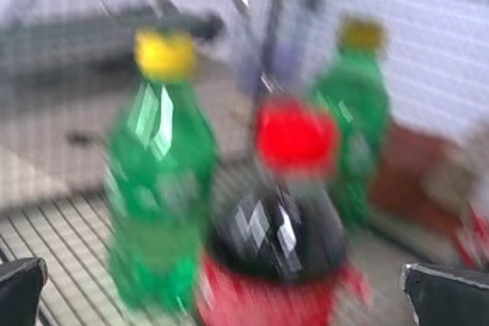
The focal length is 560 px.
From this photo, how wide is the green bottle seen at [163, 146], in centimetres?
Around 5.7 cm
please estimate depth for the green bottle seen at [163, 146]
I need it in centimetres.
Around 28.7 cm
